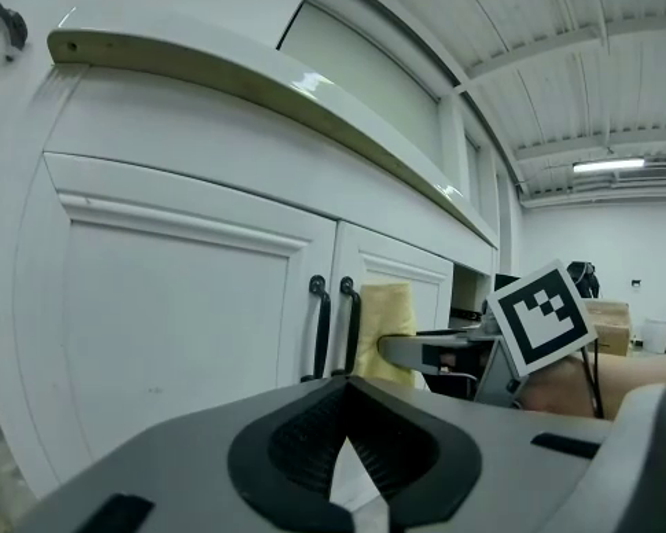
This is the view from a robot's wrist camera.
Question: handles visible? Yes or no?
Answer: yes

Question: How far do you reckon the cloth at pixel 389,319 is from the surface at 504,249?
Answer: About 340.7 centimeters apart.

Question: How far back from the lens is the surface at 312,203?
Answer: About 21.0 centimeters from the camera.

